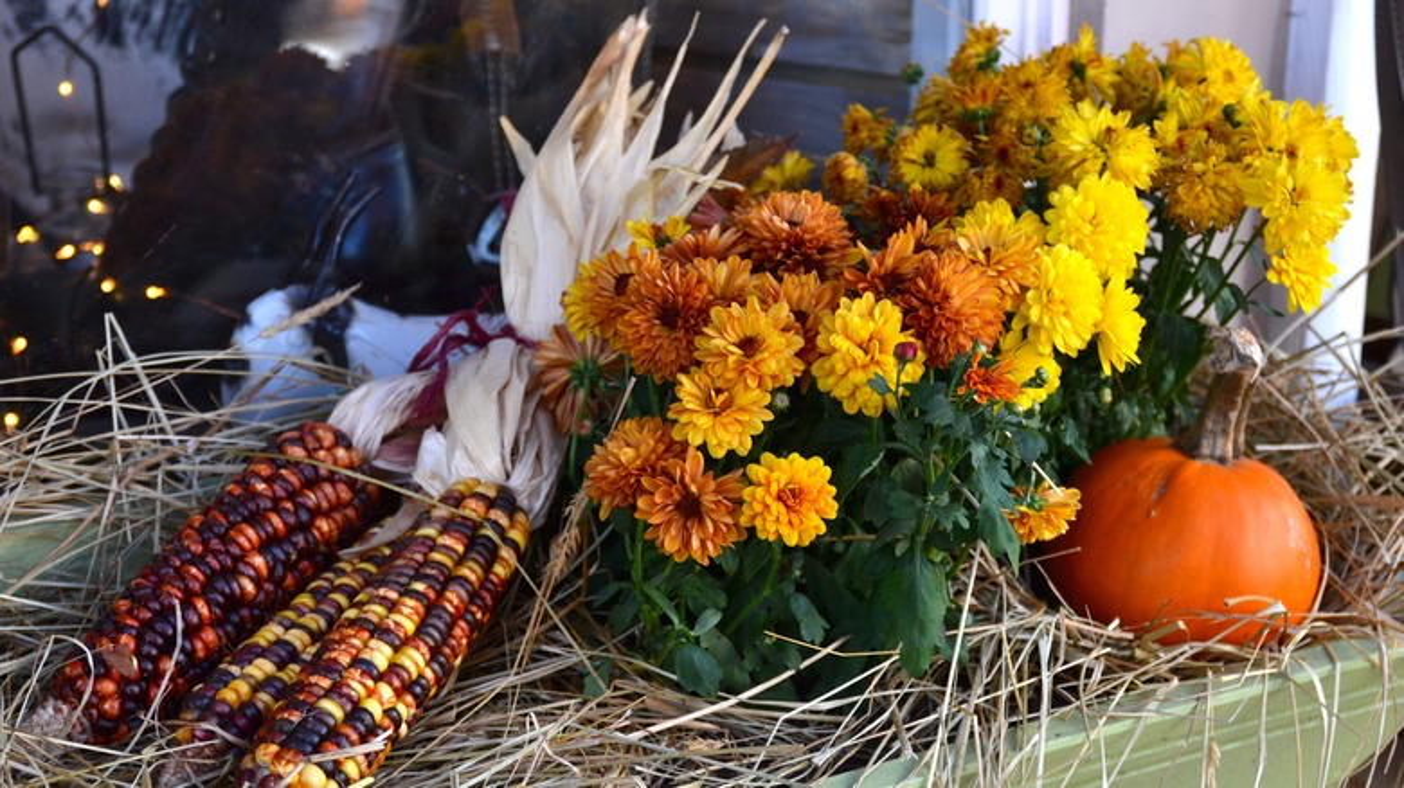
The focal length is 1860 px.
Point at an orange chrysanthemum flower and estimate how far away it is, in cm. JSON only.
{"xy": [663, 317], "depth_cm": 71.2}
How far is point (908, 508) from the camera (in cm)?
71.3
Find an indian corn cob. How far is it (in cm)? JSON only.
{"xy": [216, 582], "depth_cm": 76.9}
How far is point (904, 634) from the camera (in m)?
0.725
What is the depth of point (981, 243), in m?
0.733
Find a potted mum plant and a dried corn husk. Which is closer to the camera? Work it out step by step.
Potted mum plant: pixel (920, 342), depth ≈ 69.8 cm
Dried corn husk: pixel (607, 173), depth ≈ 90.2 cm
Compare the depths: 69.8 < 90.2
Answer: potted mum plant
